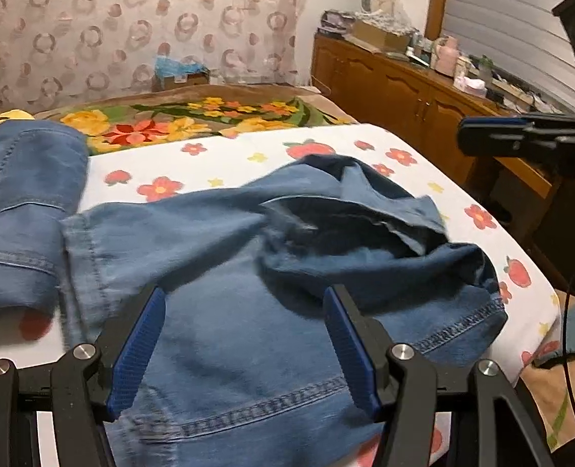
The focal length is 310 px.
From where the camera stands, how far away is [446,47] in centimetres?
129.7

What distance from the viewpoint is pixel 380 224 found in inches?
9.58

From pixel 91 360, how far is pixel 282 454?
112 mm

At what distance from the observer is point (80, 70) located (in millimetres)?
1357

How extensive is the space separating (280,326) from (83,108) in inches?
50.46

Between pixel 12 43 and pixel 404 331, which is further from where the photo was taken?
pixel 12 43

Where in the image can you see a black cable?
(564, 346)

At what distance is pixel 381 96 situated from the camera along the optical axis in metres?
1.56

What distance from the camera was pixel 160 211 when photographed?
0.701ft

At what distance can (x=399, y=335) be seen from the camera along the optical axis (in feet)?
0.61

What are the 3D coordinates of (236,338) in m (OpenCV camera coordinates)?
(-0.029, 0.063, 0.179)

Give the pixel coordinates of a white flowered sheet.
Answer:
(200, 173)

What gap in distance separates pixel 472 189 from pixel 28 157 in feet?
5.15

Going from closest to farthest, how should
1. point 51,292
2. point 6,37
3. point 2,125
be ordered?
point 51,292
point 2,125
point 6,37

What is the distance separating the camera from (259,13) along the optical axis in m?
1.62

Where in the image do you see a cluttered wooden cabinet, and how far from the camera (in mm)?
(403, 88), 1413 mm

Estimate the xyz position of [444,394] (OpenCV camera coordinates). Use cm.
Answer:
(4.3, 4.3, 6.8)

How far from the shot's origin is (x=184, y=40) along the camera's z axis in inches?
61.44

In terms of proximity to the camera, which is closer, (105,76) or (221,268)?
(221,268)
